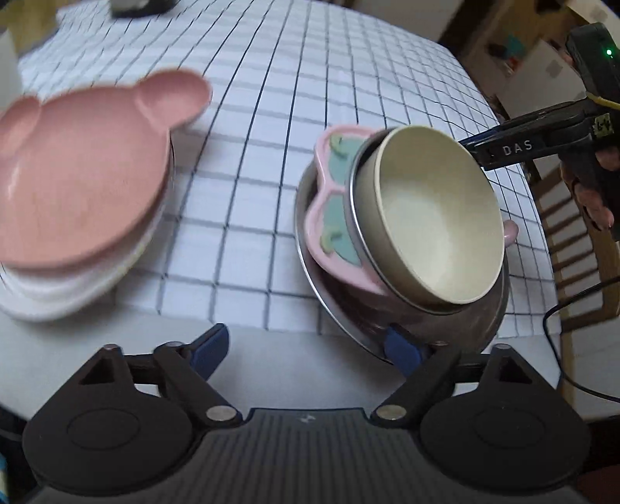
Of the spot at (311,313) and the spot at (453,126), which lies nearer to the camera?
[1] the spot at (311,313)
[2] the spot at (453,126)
[1]
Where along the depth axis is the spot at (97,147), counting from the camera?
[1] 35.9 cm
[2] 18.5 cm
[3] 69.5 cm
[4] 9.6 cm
[2]
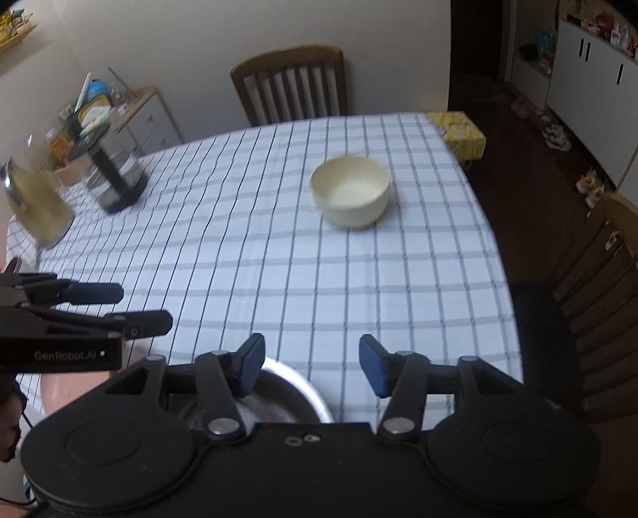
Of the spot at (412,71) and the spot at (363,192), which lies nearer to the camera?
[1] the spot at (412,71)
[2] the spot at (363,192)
[2]
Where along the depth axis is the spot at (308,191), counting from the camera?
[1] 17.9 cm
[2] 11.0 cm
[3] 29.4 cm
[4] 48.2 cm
[4]
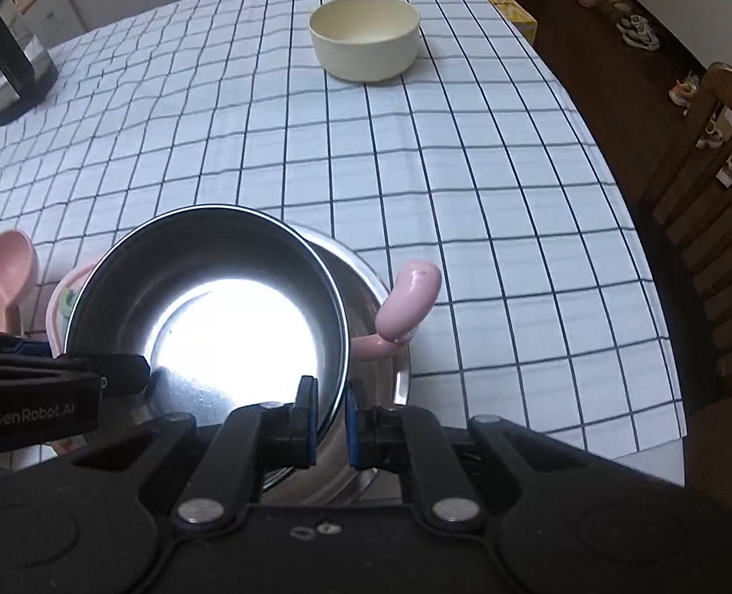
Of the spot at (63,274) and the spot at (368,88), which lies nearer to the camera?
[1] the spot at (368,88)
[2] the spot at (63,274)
[2]
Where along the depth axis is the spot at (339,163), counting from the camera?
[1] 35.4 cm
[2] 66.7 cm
[1]
